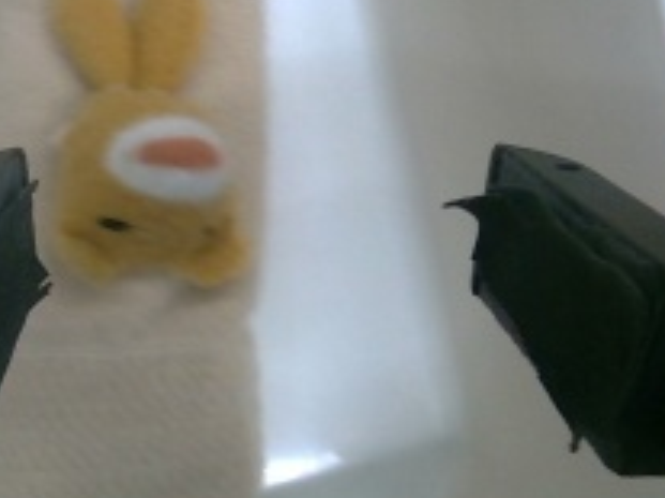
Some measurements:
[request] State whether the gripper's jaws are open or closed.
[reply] The gripper's jaws are open.
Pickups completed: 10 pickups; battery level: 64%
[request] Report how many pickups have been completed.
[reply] 10 pickups
[request] How much distance separates the camera from the yellow plush rabbit at x=152, y=168? Give it in centimetres.
[reply] 13.8
[request] How long would a straight line from the point at x=387, y=149 to the yellow plush rabbit at x=152, y=168 be? Give it in centimetres.
[reply] 9.7
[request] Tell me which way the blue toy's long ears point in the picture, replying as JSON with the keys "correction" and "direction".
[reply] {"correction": "The toy is yellow, not blue.", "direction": "up"}
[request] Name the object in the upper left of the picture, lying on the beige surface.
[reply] A yellow plush rabbit
[request] depth of the point at x=94, y=310
Give it in centimetres.
[reply] 15.0
